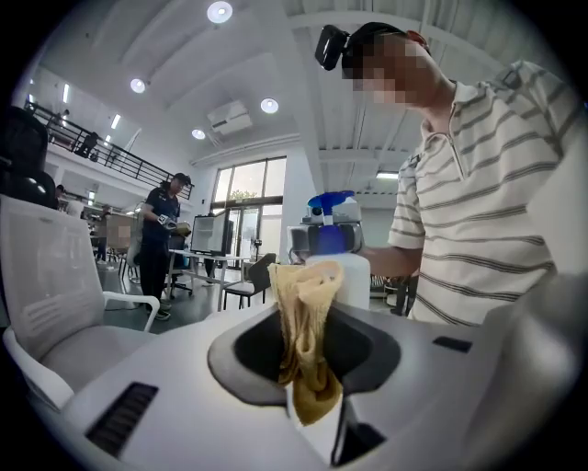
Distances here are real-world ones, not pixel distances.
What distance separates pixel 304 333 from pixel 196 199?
6.733 metres

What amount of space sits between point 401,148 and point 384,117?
829 mm

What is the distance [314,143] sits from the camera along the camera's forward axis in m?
1.769

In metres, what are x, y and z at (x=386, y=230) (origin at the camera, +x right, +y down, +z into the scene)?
(2.718, -0.142, 3.830)

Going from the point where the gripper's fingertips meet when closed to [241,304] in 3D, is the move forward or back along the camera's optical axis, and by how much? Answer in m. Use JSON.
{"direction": "forward", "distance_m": 1.486}

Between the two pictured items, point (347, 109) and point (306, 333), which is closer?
point (306, 333)

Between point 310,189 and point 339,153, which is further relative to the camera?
point 310,189

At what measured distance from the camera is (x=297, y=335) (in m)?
0.083

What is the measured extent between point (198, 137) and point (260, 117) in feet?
8.049

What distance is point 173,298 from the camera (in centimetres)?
160.3

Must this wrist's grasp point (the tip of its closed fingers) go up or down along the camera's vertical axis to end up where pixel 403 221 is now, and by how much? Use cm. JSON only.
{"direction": "up", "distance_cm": 9.1}

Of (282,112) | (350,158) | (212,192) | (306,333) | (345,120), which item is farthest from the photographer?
(212,192)

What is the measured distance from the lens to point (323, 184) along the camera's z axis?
3.135 meters

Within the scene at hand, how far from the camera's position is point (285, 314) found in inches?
3.41

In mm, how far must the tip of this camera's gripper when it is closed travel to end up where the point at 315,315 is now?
29

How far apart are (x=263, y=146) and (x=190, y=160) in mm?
3179

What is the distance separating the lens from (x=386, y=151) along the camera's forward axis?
6.291 feet

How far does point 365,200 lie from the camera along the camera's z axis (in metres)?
3.950

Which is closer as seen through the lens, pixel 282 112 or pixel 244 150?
pixel 282 112

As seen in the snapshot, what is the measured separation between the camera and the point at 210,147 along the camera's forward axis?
4.852 m

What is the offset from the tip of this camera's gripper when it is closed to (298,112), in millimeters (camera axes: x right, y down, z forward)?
(6, -1413, 1149)

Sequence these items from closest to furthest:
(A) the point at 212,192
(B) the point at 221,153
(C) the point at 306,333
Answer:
1. (C) the point at 306,333
2. (B) the point at 221,153
3. (A) the point at 212,192

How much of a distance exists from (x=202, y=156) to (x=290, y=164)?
3.992 m

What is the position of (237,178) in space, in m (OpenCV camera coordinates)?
(-2.463, -2.335, 5.320)

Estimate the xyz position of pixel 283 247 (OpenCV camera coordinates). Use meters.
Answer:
(-0.406, 0.389, 4.198)

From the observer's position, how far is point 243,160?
16.804 feet

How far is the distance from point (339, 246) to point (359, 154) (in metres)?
2.622
